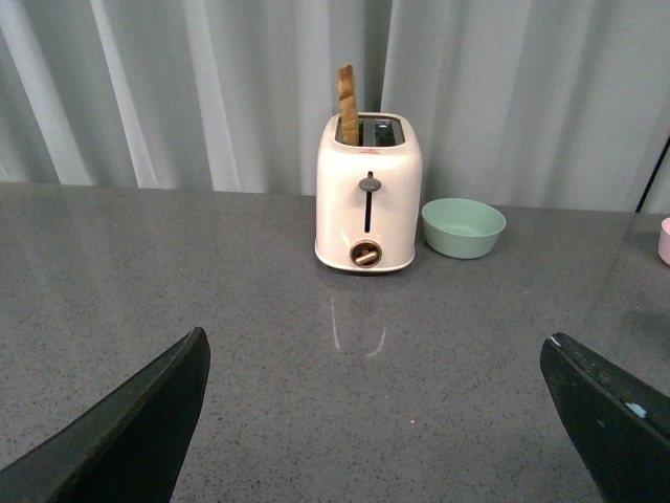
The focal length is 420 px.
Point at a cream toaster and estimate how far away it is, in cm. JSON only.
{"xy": [369, 182], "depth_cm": 45.9}
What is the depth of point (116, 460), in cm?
6.5
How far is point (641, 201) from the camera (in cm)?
74.1
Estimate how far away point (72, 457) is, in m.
0.061
